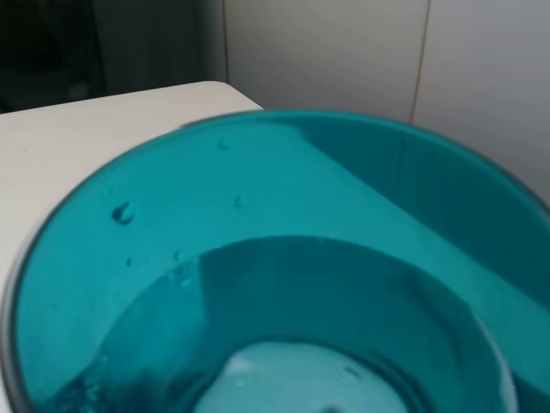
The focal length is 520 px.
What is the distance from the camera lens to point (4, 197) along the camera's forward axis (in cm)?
42.5

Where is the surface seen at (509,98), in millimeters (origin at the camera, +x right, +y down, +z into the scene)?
(192, -90, 437)

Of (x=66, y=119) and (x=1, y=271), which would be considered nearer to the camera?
(x=1, y=271)

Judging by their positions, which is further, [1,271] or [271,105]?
[271,105]

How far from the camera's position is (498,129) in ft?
1.493

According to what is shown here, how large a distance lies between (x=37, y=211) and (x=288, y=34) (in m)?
0.360

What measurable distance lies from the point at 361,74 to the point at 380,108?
42 mm

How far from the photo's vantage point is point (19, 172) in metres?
0.456

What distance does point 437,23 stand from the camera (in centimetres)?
46.4

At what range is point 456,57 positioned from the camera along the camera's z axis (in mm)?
462

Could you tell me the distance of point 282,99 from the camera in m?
0.678

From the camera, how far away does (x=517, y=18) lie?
0.409 m

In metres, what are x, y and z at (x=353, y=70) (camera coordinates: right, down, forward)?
(0.082, -0.147, 0.561)

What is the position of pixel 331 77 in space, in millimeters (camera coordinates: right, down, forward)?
(61, -147, 592)

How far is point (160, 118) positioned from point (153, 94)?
0.209ft

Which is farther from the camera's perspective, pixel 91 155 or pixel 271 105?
pixel 271 105

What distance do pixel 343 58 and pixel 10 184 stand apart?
34.9 centimetres

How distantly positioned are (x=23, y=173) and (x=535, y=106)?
42.9 centimetres

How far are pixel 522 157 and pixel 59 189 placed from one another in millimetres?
387

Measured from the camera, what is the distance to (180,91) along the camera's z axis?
23.63 inches

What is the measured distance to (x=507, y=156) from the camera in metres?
0.457
